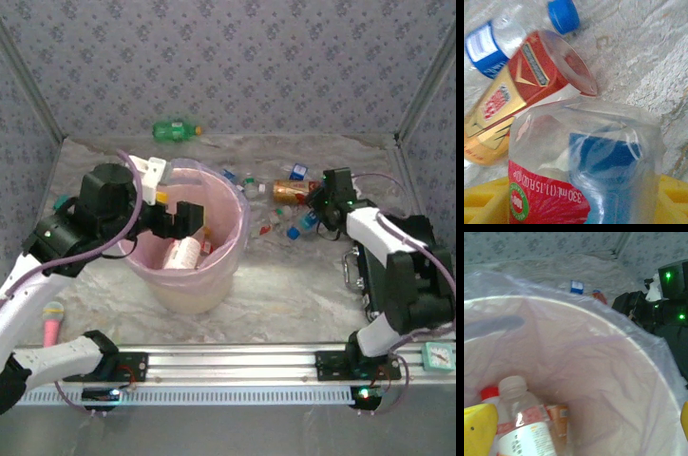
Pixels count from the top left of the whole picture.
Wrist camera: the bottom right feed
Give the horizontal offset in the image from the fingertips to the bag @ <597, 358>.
Right 0.012 metres

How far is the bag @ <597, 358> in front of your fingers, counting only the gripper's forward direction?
0.137 metres

